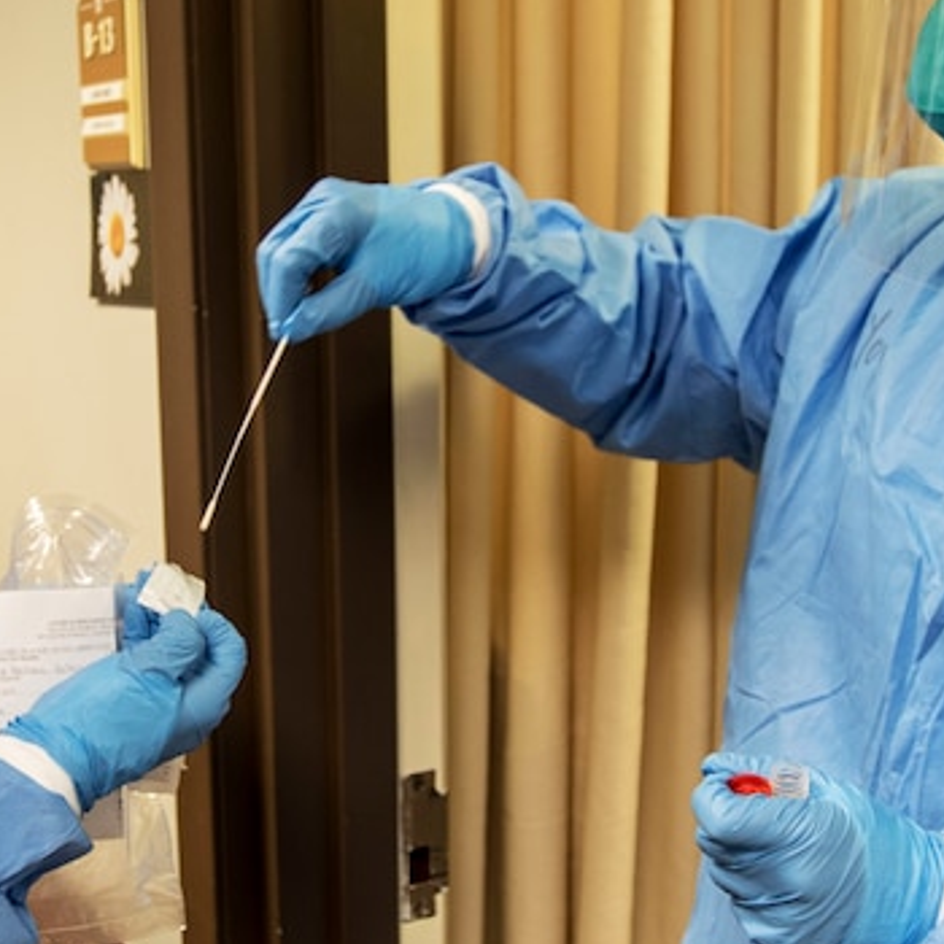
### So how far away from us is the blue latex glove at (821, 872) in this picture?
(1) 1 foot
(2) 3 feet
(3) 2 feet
(2)

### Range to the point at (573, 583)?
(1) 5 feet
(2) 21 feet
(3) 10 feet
(1)

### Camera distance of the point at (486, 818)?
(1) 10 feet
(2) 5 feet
(2)

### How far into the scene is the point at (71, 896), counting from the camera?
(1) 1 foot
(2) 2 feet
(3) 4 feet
(3)

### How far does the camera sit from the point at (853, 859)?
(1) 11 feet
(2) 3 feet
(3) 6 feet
(2)

